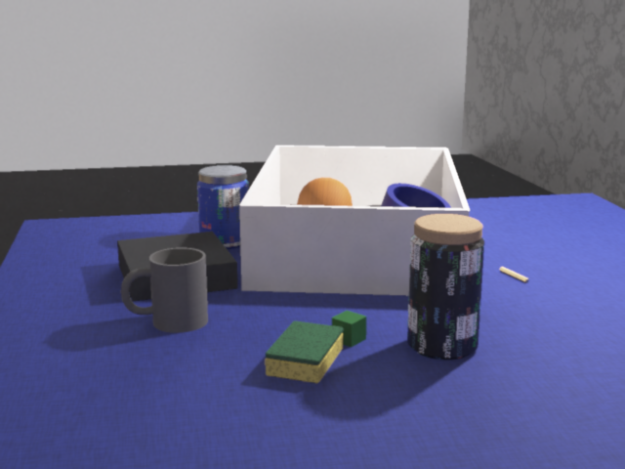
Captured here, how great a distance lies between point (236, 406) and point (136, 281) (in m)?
0.324

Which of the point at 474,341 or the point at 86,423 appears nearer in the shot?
the point at 86,423

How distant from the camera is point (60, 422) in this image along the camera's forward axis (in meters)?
0.818

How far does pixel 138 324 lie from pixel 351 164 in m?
0.580

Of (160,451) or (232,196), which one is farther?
(232,196)

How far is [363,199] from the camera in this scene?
4.951ft

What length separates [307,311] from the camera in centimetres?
108.4

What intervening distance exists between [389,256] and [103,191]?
13.675 ft

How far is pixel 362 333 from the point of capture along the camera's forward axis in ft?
3.259

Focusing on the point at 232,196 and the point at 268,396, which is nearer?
the point at 268,396

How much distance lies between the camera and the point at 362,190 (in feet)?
4.934

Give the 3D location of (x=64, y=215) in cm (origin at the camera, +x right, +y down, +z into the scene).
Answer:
(-133.5, -10.3, 457.4)

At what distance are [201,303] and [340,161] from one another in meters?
0.543

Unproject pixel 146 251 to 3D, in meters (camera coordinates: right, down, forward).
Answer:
(-0.232, 0.024, 1.189)

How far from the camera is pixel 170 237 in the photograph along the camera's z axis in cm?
124.9

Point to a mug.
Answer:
(173, 290)

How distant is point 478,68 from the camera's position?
589.2 centimetres

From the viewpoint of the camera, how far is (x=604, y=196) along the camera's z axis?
4.528 m
